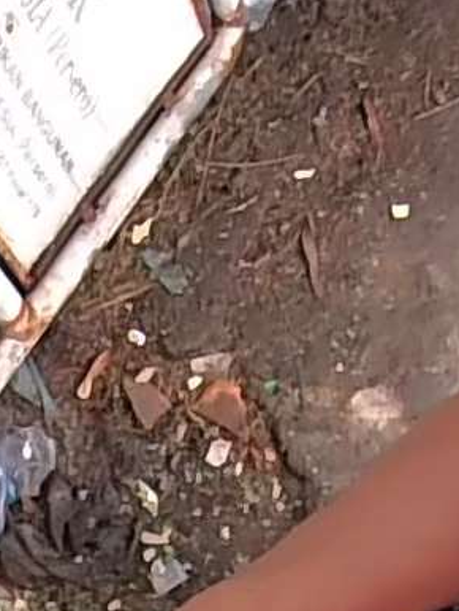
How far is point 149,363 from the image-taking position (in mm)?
1438

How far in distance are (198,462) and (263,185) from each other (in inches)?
17.47

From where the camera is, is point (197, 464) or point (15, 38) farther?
point (197, 464)

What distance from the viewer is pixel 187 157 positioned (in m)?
1.545

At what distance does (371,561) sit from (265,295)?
1.121 m

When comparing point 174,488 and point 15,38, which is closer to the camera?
point 15,38

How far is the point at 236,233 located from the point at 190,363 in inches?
8.51

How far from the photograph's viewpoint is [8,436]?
137.5 centimetres

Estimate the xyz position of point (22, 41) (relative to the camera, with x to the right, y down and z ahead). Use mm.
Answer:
(-259, -330, 1220)

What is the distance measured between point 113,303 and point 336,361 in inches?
13.46

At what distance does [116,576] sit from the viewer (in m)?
1.352

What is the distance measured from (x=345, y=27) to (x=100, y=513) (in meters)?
0.896

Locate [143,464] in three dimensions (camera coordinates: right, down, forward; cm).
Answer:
(-12.5, 22.9, 140.6)

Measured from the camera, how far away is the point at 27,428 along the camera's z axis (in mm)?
1390

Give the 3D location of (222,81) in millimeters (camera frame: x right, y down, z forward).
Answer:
(-12, -360, 1574)

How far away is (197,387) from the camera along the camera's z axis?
1434 mm

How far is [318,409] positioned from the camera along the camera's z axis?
1.422m

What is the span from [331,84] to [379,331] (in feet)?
1.430

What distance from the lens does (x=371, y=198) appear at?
5.067 feet

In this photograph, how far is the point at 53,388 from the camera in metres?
1.411
